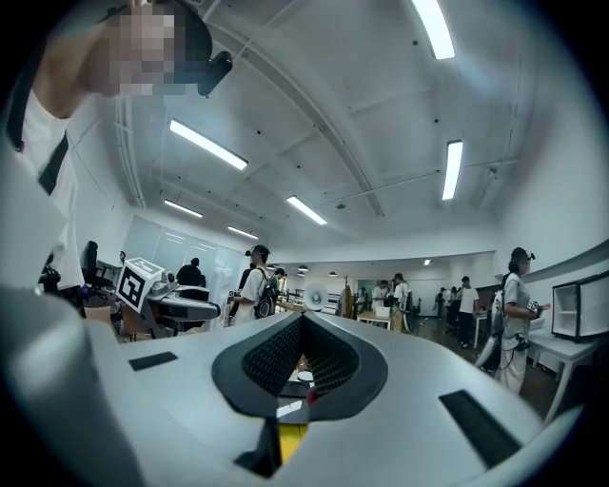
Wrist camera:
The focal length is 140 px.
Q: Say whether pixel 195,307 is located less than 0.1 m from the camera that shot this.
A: Nope.
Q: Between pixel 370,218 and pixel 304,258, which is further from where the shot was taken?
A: Pixel 304,258.
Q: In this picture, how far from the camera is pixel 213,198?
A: Around 4.39 m.
